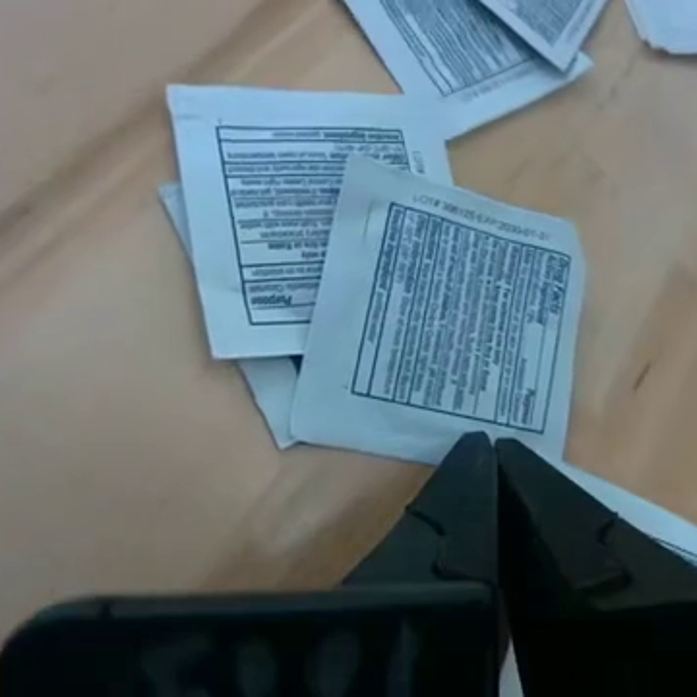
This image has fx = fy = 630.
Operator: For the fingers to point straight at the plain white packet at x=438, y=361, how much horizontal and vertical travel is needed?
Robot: 1.1 centimetres left, 1.7 centimetres up
